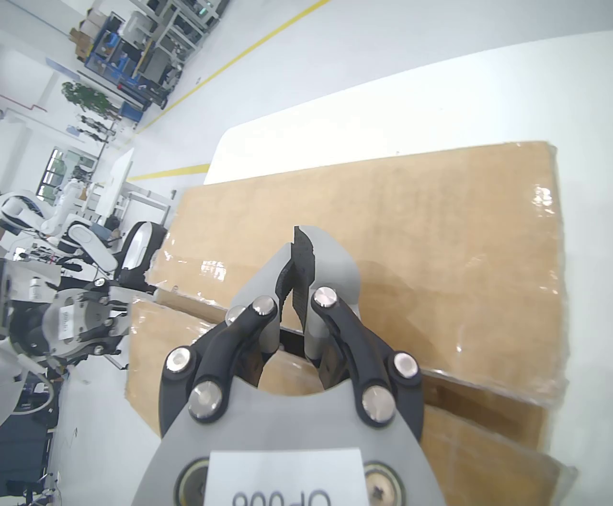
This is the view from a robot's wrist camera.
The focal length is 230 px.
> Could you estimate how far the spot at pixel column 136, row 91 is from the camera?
180.3 in.
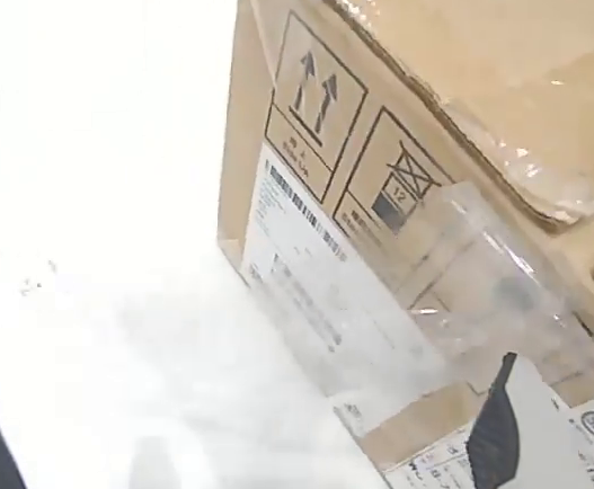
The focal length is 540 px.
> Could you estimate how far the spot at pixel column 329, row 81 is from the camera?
6.4 in.
